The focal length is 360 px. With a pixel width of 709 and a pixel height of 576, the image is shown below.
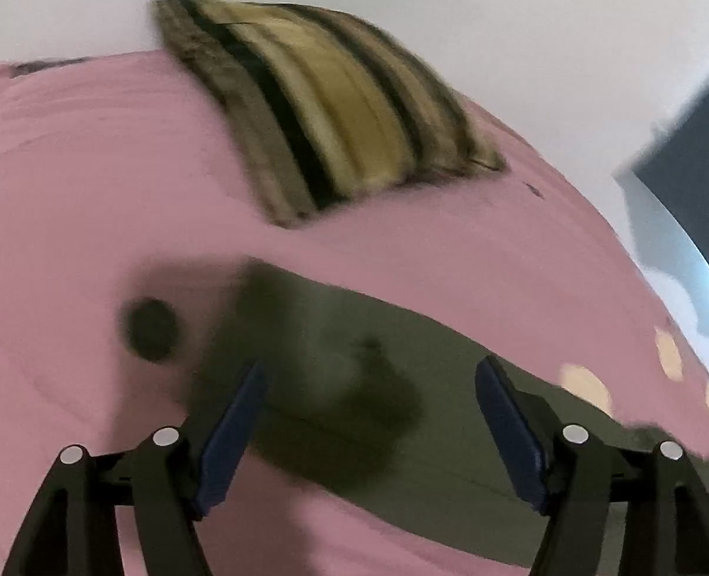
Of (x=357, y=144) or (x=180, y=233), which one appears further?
(x=357, y=144)

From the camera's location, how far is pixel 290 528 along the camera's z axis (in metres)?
0.129

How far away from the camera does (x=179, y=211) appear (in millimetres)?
207

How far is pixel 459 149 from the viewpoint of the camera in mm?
361

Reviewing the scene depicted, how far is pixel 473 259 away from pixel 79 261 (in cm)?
30.0

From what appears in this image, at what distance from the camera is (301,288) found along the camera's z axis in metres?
0.209

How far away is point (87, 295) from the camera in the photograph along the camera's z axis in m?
0.148

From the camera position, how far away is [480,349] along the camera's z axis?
0.230 metres

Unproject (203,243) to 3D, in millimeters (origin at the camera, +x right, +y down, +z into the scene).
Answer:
(-90, -26, 202)

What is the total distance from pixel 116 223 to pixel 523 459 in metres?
0.226

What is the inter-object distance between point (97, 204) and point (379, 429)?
21.1cm

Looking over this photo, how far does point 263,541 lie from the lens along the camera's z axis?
0.120 m

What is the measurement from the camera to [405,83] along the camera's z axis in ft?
1.028

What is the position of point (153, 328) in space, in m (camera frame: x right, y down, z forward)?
(-0.099, 0.021, 0.157)

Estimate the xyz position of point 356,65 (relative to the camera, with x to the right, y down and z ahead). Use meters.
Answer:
(0.000, -0.198, 0.279)

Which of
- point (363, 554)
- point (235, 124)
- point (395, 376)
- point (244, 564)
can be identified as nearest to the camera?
point (244, 564)

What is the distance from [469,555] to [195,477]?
0.156m

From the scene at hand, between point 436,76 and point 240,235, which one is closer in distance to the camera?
point 240,235

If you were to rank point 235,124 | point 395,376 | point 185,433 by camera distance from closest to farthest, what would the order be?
point 185,433
point 395,376
point 235,124

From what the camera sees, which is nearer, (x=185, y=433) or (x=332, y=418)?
(x=185, y=433)

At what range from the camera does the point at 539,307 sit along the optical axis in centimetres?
31.3

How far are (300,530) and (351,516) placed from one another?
0.025 metres

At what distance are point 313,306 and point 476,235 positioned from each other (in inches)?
8.19
